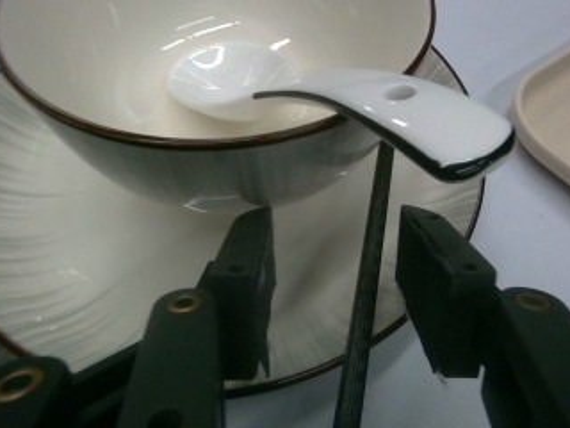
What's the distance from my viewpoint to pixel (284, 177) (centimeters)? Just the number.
9.0
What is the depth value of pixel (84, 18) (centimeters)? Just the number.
12.4
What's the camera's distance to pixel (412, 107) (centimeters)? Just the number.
6.7
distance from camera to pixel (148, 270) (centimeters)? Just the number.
13.6
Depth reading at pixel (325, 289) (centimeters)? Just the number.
12.9
